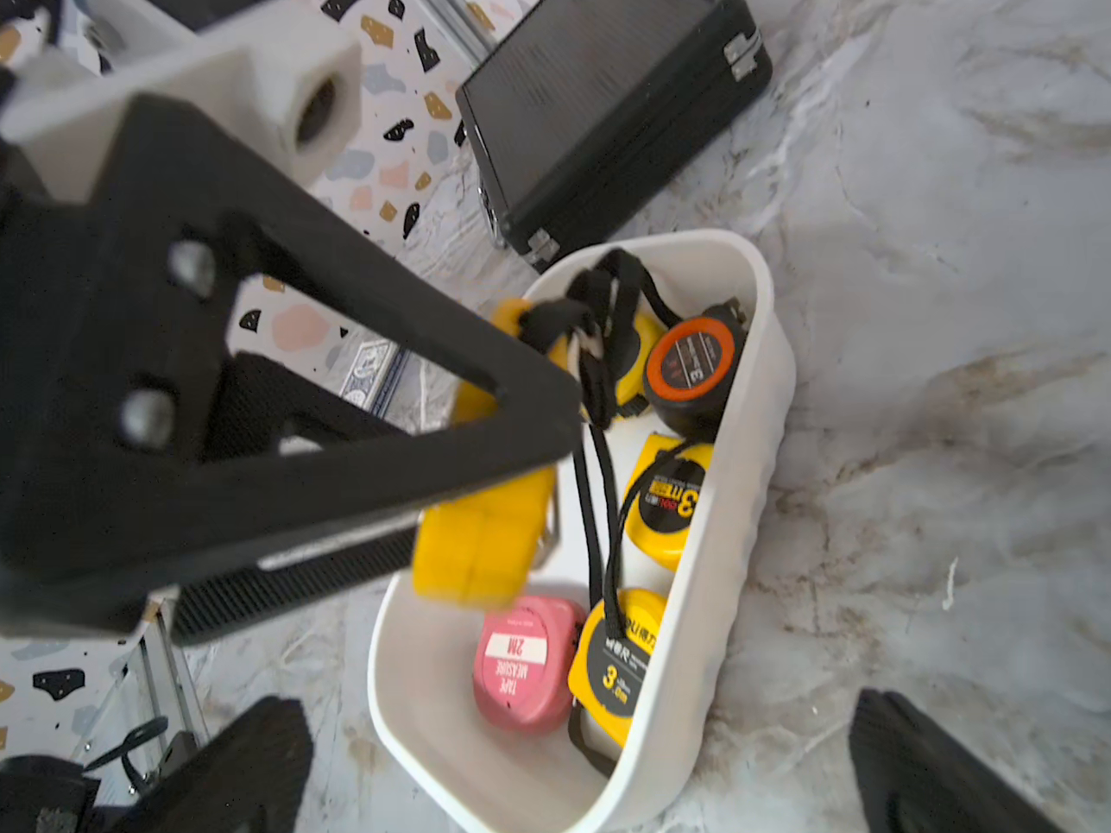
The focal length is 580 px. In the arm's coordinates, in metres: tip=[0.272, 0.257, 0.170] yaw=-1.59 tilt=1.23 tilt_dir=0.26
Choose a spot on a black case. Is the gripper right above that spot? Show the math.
Black case: pixel (632, 62)
Where the gripper would land: (870, 813)
Gap right in the image ≈ -0.019 m
Gap up in the image ≈ 0.381 m
Image right, in the arm's axes = (cos(yaw), sin(yaw)) = (cos(-1.59), sin(-1.59)) = (-0.019, -1.000)
Image up, in the arm's axes = (-sin(yaw), cos(yaw)) = (1.000, -0.019)
Move = gap right · image right + gap up · image up = -0.019 · (-0.019, -1.000) + 0.381 · (1.000, -0.019) = (0.381, 0.012) m
Target = tip + move = (0.272, 0.257) + (0.381, 0.012) = (0.653, 0.269) m
Length of the move = √(0.381² + 0.012²) = 0.381 m
Lined up (within 0.02 m)? 0.381 ≥ 0.02, so no
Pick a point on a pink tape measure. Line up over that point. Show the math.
Pink tape measure: pixel (528, 641)
Where the gripper would land: (870, 813)
Gap right in the image ≈ -0.130 m
Gap up in the image ≈ 0.067 m
Image right, in the arm's axes = (cos(yaw), sin(yaw)) = (cos(-1.59), sin(-1.59)) = (-0.019, -1.000)
Image up, in the arm's axes = (-sin(yaw), cos(yaw)) = (1.000, -0.019)
Move = gap right · image right + gap up · image up = -0.130 · (-0.019, -1.000) + 0.067 · (1.000, -0.019) = (0.069, 0.129) m
Target = tip + move = (0.272, 0.257) + (0.069, 0.129) = (0.341, 0.386) m
Length of the move = √(0.069² + 0.129²) = 0.146 m
Lined up already (within 0.02 m)? 0.146 ≥ 0.02, so no
